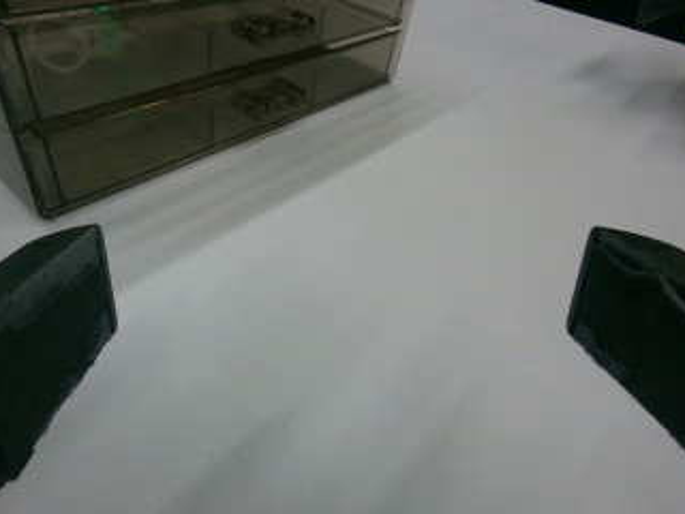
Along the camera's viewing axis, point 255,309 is 157 mm out.
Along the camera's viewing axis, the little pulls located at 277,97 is 231 mm out.
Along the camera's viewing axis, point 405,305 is 171 mm out.
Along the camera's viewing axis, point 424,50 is 380 mm out.
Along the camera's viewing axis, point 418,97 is 310 mm out.
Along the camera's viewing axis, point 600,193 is 257 mm out.
